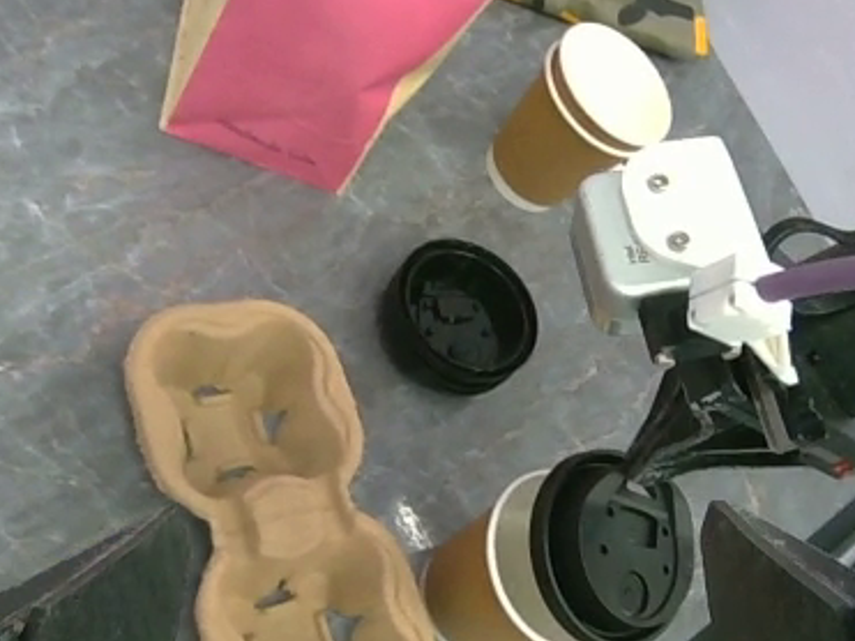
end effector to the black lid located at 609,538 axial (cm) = 12.3
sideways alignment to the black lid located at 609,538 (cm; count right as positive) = +6.9
